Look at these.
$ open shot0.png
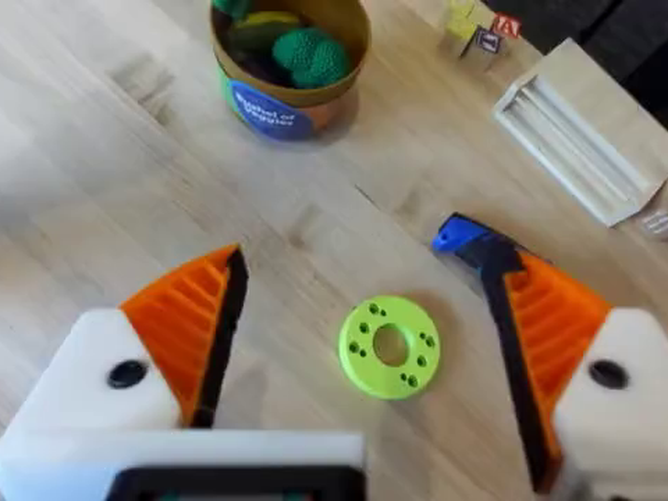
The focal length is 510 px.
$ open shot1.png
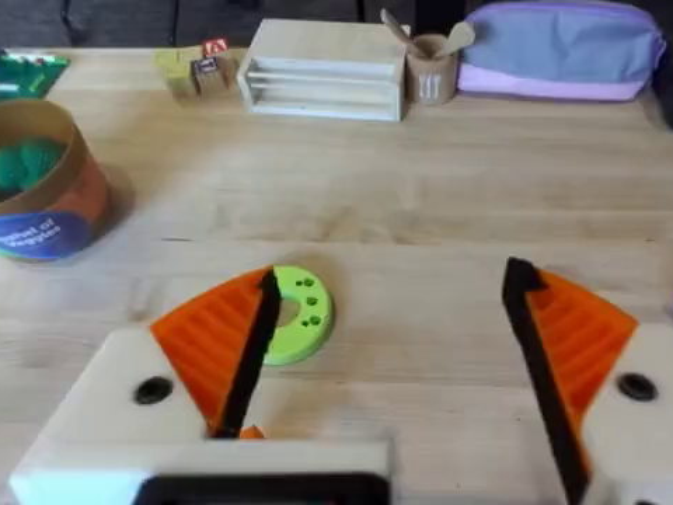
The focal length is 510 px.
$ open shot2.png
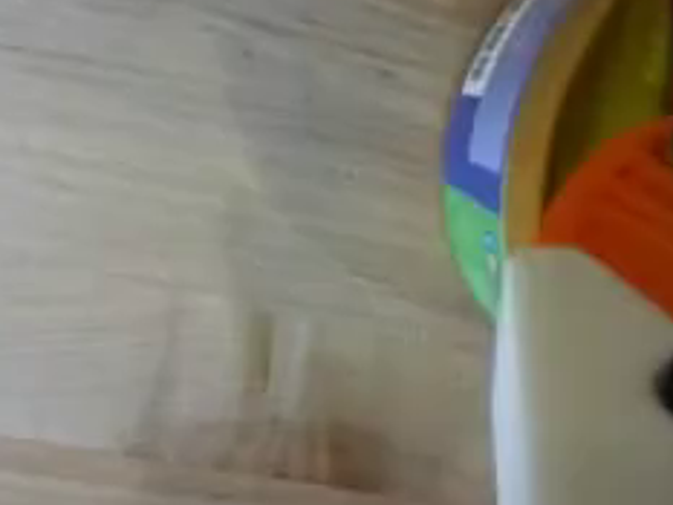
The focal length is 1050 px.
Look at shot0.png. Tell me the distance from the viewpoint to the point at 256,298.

44.6 cm

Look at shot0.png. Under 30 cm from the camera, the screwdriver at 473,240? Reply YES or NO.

NO

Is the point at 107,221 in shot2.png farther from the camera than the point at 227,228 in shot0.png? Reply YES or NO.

NO

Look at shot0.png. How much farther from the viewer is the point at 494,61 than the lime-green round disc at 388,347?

14.9 cm

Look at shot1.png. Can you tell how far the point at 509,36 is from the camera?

53.8 cm

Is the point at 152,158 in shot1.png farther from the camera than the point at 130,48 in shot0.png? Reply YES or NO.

YES

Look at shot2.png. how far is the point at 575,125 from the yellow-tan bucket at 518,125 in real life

1.3 cm

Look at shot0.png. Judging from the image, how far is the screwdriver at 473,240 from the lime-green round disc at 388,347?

12.7 cm

